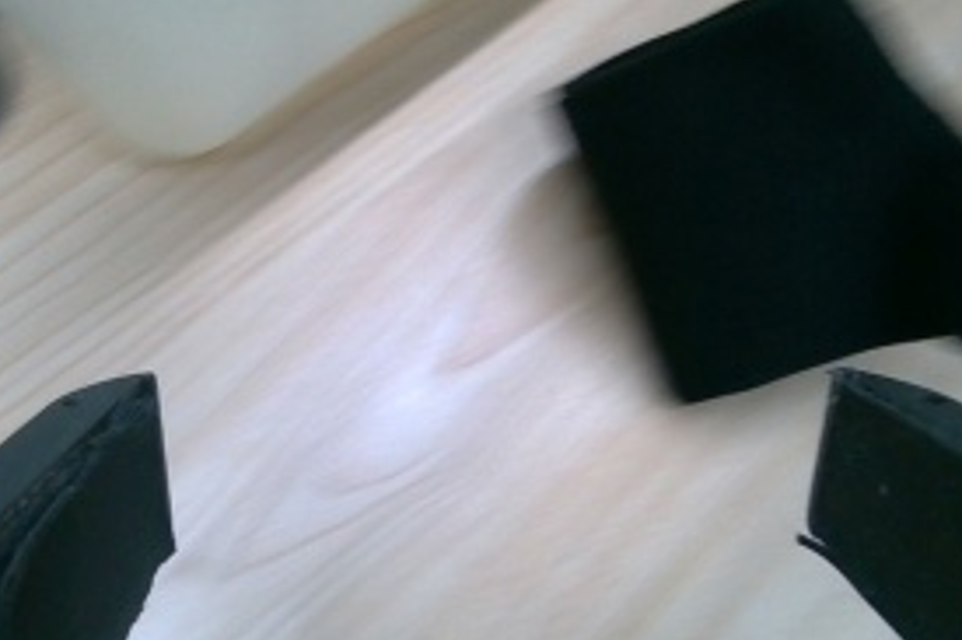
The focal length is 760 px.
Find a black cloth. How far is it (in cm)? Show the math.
Position in the image: (823, 232)
Endpoints: (715, 14), (870, 344)
Size in the image = sqrt((870 - 715)^2 + (344 - 14)^2) = 365 px
Actual size ≈ 8.2 cm
Depth = focal length * actual size / size in the image = 760 * 8.2 / 365 = 17.1 cm
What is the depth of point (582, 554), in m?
0.181
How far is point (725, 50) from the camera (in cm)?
16.7
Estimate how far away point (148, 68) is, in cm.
17.6
